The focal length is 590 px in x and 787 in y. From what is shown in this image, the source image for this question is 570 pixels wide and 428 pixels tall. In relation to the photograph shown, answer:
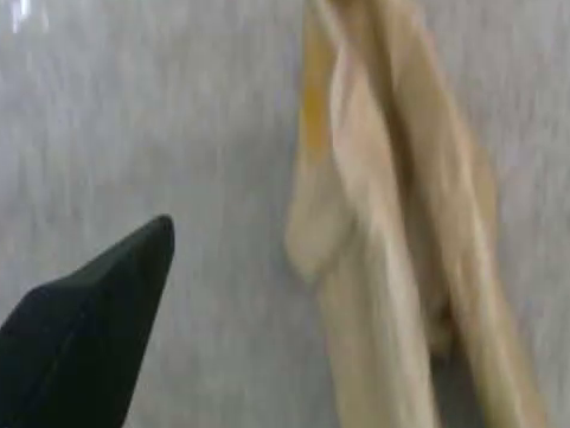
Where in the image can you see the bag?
(409, 264)

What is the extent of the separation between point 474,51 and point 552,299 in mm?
82

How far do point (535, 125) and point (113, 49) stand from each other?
0.167m

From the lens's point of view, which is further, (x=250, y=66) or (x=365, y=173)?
(x=250, y=66)

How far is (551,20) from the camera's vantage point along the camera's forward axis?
0.778 feet

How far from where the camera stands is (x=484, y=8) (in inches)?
9.40

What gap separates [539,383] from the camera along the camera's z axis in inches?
7.55

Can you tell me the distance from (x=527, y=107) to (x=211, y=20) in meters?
0.130

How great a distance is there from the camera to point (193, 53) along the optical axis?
231 mm

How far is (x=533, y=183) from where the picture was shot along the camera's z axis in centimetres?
21.4

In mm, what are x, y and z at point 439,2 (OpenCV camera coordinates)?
(66, -67, 239)

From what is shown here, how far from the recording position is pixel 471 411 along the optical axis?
7.62 inches

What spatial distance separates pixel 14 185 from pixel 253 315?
0.296ft

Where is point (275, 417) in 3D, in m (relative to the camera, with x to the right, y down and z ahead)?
(-0.002, 0.048, 0.191)

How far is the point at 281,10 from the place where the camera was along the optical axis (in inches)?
9.35

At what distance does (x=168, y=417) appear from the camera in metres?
0.192
